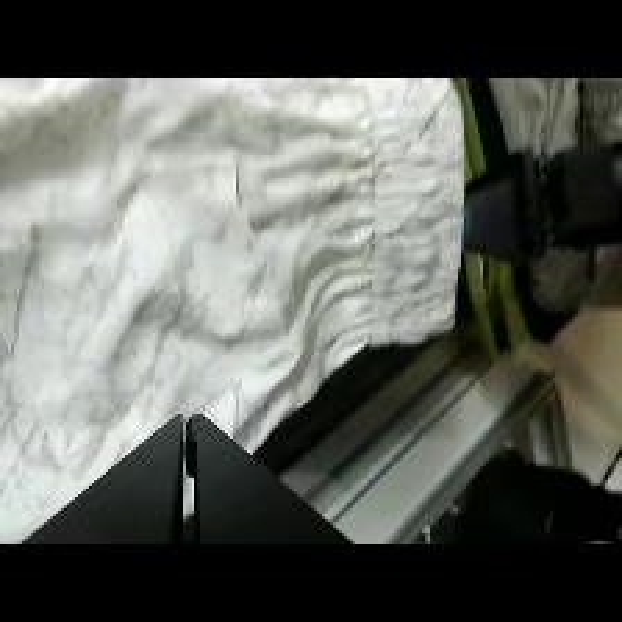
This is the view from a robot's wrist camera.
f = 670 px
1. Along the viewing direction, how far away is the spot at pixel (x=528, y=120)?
roughly 56.6 centimeters
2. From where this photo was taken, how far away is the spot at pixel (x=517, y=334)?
roughly 58.9 centimeters
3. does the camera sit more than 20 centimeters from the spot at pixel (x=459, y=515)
yes
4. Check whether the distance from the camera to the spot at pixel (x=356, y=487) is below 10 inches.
no
